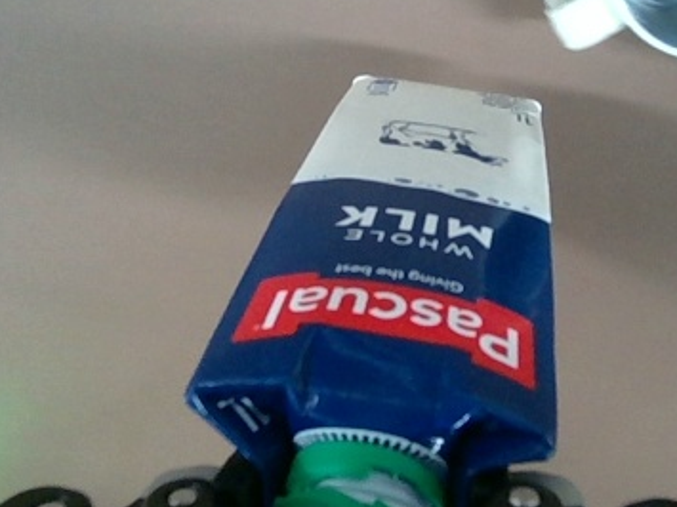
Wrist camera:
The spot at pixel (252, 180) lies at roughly 44cm from the camera.
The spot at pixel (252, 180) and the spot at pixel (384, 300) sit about 31cm from each other.
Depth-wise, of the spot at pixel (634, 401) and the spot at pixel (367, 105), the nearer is the spot at pixel (367, 105).
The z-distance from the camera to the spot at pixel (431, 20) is 37cm.
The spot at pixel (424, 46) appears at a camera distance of 38cm.
